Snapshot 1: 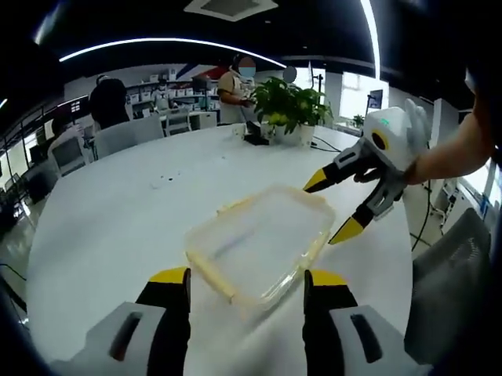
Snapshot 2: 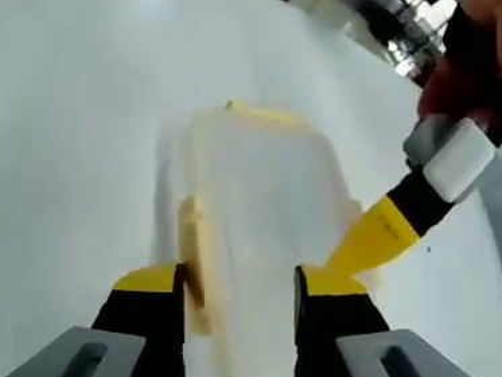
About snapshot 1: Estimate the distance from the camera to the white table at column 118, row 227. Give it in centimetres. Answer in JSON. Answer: {"result_cm": 24.2}
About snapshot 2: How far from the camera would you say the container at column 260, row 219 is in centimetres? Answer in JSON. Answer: {"result_cm": 22.7}
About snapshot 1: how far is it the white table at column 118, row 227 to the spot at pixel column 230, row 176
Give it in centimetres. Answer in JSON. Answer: {"result_cm": 30.3}
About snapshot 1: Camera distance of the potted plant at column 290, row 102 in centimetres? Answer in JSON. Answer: {"result_cm": 61.5}
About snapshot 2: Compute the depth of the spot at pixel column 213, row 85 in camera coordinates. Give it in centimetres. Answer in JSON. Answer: {"result_cm": 26.4}
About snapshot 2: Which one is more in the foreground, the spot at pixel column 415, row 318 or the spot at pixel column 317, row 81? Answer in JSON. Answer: {"result": "spot at pixel column 415, row 318"}
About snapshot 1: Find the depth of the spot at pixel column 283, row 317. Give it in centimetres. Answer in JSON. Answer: {"result_cm": 14.5}
